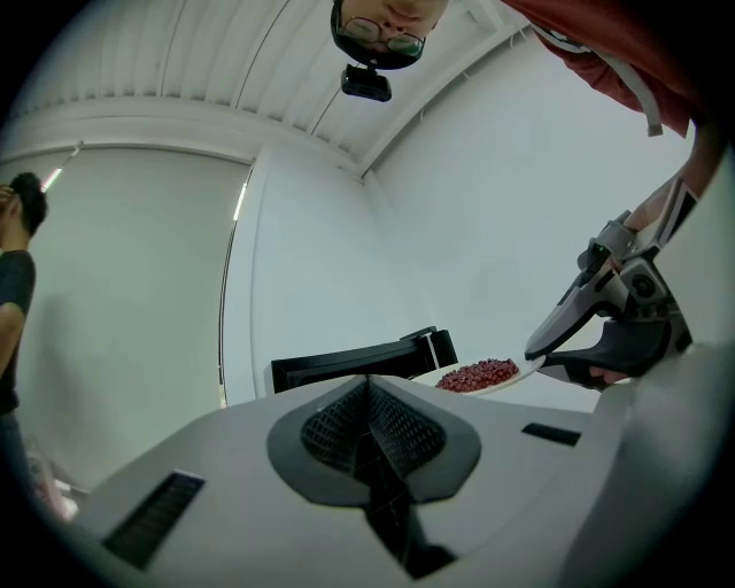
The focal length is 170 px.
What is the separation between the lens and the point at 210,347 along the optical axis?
463mm
